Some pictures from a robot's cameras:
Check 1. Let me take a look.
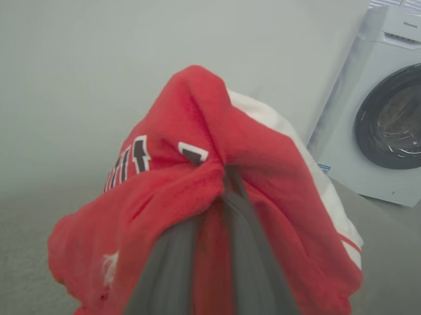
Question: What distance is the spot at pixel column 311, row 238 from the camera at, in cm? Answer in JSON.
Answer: {"value_cm": 10.3}

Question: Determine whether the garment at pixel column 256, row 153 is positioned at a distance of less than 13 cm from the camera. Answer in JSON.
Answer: {"value": true}

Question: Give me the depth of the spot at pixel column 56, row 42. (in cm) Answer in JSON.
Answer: {"value_cm": 40.7}

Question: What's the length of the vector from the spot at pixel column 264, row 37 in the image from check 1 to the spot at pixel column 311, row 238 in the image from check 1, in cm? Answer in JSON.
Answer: {"value_cm": 70.8}

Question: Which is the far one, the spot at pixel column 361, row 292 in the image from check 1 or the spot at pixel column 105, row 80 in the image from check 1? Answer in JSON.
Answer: {"value": "spot at pixel column 105, row 80 in the image from check 1"}

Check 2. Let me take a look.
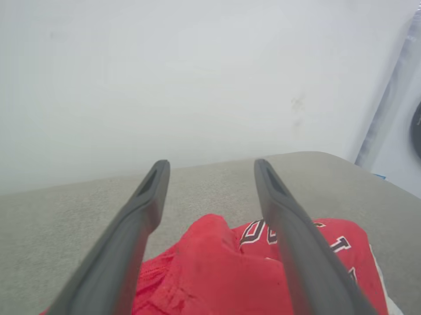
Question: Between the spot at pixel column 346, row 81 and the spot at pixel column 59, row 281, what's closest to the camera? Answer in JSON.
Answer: {"value": "spot at pixel column 59, row 281"}

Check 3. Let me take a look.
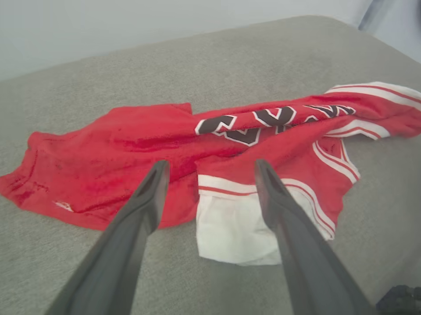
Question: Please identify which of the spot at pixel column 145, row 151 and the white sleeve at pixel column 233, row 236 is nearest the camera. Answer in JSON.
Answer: {"value": "white sleeve at pixel column 233, row 236"}

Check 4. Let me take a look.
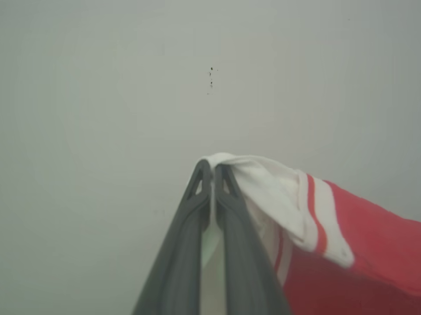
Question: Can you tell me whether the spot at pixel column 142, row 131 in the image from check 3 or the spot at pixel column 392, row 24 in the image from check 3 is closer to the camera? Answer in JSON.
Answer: {"value": "spot at pixel column 142, row 131 in the image from check 3"}

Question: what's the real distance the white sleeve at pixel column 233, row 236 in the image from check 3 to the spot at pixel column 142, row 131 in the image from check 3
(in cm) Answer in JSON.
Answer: {"value_cm": 12.8}

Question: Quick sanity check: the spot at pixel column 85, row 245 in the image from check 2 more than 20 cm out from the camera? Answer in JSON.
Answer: {"value": true}

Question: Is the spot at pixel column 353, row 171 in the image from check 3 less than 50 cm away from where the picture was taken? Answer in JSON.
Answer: {"value": true}

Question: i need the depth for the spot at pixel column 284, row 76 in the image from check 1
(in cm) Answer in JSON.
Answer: {"value_cm": 79.5}

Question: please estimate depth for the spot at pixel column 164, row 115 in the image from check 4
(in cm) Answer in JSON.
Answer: {"value_cm": 39.8}

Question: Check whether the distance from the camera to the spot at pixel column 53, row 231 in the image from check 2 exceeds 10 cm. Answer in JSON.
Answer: {"value": true}

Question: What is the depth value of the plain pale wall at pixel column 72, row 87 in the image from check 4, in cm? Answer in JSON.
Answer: {"value_cm": 37.2}

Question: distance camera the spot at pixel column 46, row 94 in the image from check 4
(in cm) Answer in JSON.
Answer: {"value_cm": 37.0}

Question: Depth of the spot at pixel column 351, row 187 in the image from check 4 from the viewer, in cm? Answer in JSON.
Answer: {"value_cm": 47.6}

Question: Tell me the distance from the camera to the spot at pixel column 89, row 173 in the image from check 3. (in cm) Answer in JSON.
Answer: {"value_cm": 20.5}

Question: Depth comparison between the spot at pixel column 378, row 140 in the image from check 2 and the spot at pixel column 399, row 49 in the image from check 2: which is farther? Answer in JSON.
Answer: {"value": "spot at pixel column 378, row 140 in the image from check 2"}

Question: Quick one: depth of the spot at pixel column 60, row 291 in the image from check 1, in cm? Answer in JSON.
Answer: {"value_cm": 21.7}

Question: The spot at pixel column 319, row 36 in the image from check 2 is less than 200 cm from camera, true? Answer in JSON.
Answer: {"value": true}

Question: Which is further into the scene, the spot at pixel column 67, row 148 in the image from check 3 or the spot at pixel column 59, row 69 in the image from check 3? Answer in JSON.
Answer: {"value": "spot at pixel column 59, row 69 in the image from check 3"}

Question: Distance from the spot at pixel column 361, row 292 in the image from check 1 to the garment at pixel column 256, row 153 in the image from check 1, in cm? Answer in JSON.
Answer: {"value_cm": 32.9}

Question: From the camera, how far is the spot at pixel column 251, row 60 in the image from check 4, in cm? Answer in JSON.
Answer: {"value_cm": 37.9}

